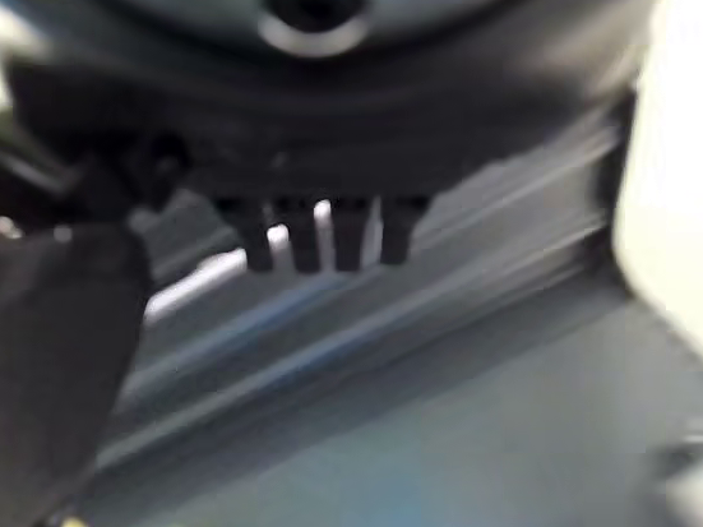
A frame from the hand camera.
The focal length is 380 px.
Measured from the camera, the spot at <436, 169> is 6.5cm away.
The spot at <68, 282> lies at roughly 5.7cm from the camera.
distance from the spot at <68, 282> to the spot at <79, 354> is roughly 1.4cm
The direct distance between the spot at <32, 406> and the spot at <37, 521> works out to 2.7cm.
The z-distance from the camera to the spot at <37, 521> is 6.7cm.
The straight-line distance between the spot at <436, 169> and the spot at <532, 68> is 1.9cm.
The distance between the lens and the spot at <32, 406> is 5.9cm.
